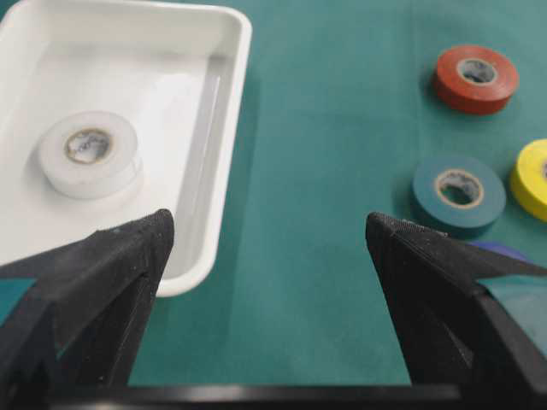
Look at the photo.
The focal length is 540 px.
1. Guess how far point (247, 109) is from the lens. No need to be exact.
49 centimeters
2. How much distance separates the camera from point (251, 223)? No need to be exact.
42 centimeters
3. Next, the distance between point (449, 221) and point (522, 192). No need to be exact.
8 centimeters
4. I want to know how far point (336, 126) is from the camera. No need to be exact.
48 centimeters
